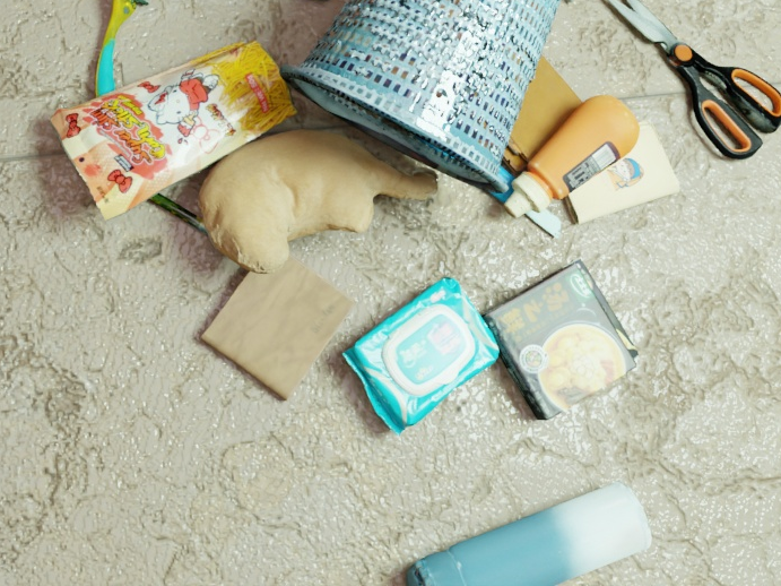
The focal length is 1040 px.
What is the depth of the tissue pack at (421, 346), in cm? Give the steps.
Opposite edges: (367, 396), (479, 313)
Physical size ~ 13.0 cm
Size in the image = sqrt((479 - 367)**2 + (396 - 313)**2) = 139 px
Depth = focal length * physical size / size in the image = 1040 * 13.0 / 139 = 97.3 cm
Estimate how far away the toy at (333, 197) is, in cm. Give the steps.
Opposite edges: (232, 260), (430, 172)
Physical size ~ 20.2 cm
Size in the image = sqrt((430 - 232)**2 + (260 - 172)**2) = 217 px
Depth = focal length * physical size / size in the image = 1040 * 20.2 / 217 = 96.8 cm
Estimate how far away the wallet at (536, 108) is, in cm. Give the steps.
Opposite edges: (569, 84), (502, 162)
Physical size ~ 10.3 cm
Size in the image = sqrt((569 - 502)**2 + (162 - 84)**2) = 103 px
Depth = focal length * physical size / size in the image = 1040 * 10.3 / 103 = 104.0 cm
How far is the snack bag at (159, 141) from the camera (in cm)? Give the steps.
Opposite edges: (74, 167), (278, 66)
Physical size ~ 21.2 cm
Size in the image = sqrt((278 - 74)**2 + (167 - 66)**2) = 228 px
Depth = focal length * physical size / size in the image = 1040 * 21.2 / 228 = 96.7 cm
